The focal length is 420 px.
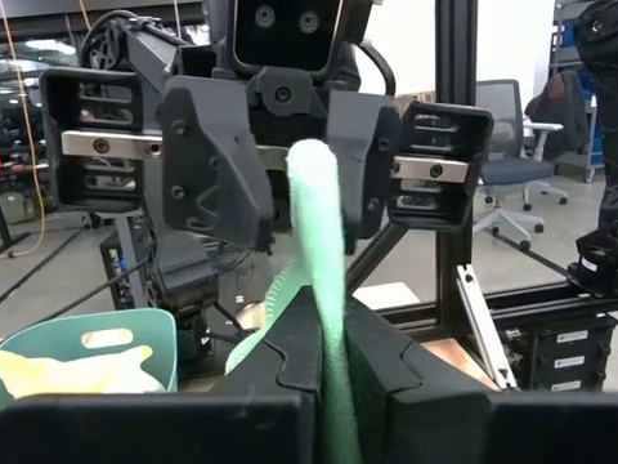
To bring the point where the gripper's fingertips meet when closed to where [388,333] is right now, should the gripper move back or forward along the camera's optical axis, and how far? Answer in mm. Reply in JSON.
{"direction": "back", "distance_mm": 31}

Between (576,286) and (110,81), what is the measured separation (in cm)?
69.6

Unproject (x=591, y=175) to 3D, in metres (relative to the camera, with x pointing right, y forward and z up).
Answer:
(2.722, 4.128, 0.539)

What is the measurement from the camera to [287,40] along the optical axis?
0.183m

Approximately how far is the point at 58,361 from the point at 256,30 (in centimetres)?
45.5

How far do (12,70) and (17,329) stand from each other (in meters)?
2.811

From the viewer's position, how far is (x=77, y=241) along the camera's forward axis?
3.956 m

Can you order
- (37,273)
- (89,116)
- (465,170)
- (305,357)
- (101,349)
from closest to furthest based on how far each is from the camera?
(305,357) → (89,116) → (465,170) → (101,349) → (37,273)

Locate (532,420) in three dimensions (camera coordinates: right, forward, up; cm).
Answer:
(1.9, 3.6, -1.6)

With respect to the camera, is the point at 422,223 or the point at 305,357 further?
the point at 422,223

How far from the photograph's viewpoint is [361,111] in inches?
6.52

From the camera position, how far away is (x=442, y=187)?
0.205 meters

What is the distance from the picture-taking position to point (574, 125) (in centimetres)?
332.7

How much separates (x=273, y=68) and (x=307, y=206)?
11.4 cm

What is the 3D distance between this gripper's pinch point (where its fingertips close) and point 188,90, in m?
0.095

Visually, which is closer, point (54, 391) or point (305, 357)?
point (305, 357)

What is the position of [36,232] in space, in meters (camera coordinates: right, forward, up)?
(-2.825, 4.162, -0.007)

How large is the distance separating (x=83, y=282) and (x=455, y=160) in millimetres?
3276

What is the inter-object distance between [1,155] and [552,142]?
4935 mm

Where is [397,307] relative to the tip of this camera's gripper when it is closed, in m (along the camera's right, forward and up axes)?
(0.128, 0.528, -0.094)

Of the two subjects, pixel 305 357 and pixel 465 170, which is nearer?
pixel 305 357

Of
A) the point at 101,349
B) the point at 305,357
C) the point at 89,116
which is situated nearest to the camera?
the point at 305,357

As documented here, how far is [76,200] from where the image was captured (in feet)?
0.580

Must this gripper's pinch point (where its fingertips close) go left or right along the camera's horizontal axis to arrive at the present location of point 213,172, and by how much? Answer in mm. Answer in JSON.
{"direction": "left", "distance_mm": 40}

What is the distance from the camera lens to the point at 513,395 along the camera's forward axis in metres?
0.036

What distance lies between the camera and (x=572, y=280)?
0.656 metres

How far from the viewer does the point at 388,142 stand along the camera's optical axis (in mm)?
171
